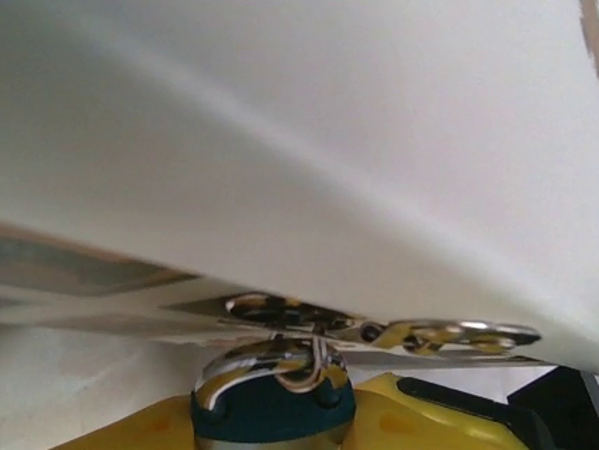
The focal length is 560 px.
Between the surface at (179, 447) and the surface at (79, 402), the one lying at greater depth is the surface at (79, 402).
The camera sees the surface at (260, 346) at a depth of 3.0 inches.
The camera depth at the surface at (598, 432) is 5.6 inches.
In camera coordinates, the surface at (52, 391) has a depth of 4.4 inches.
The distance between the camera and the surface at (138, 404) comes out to 5.1 inches.
